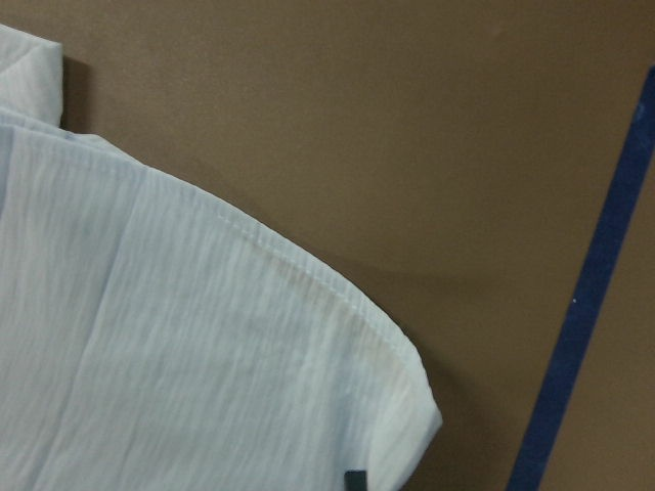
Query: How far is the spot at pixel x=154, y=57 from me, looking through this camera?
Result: 20.0 cm.
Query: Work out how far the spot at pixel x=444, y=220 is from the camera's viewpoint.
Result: 17.6 cm.
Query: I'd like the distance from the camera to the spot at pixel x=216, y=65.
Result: 19.5 cm.
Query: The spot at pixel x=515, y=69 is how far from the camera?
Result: 17.5 cm.
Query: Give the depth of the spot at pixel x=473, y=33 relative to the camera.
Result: 17.8 cm.
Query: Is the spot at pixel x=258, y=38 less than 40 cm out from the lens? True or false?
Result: True.
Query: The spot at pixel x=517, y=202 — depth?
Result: 17.2 cm.
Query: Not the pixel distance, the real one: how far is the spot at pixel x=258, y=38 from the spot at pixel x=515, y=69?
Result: 10.1 cm.
